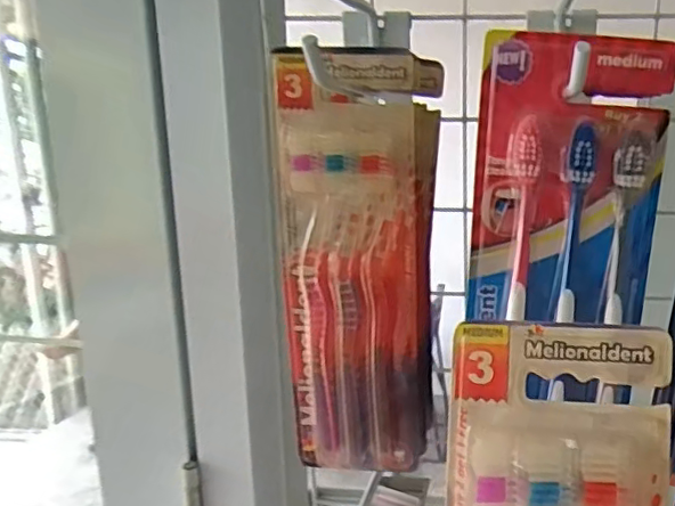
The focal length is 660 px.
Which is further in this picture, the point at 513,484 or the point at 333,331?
the point at 333,331

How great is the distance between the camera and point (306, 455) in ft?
1.298

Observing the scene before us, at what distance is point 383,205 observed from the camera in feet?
1.125

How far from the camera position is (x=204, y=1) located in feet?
1.519

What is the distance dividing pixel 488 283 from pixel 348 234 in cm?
8.0

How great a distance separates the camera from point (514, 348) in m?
0.210

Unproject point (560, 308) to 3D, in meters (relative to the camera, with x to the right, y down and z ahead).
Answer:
(0.105, 0.026, 0.294)

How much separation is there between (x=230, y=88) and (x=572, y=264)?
0.908ft

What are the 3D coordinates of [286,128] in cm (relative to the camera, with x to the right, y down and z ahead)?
(-2.2, -6.1, 34.9)

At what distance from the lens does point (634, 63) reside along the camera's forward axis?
0.901ft

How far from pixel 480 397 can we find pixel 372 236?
15.0 centimetres

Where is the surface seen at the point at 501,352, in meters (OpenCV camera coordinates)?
(0.055, 0.033, 0.213)

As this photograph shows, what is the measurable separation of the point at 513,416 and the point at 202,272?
1.144 ft

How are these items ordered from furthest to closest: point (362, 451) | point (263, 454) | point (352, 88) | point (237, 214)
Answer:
point (263, 454), point (237, 214), point (362, 451), point (352, 88)

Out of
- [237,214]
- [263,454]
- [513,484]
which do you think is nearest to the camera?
[513,484]

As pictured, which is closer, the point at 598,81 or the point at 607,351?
the point at 607,351

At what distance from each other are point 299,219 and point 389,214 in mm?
47

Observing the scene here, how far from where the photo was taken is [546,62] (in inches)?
11.24

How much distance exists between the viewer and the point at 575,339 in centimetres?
20.3

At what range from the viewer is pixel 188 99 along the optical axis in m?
0.486

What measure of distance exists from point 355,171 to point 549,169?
0.328ft

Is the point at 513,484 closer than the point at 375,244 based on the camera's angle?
Yes

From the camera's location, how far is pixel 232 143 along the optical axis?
482 mm
